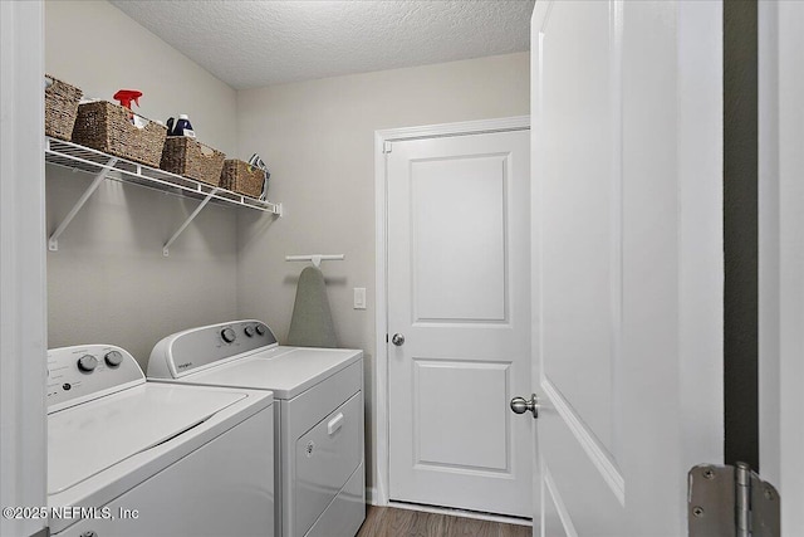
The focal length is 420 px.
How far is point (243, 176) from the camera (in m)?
2.10
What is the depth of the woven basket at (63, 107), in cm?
122.2
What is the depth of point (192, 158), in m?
1.72
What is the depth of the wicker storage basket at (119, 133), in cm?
136.2
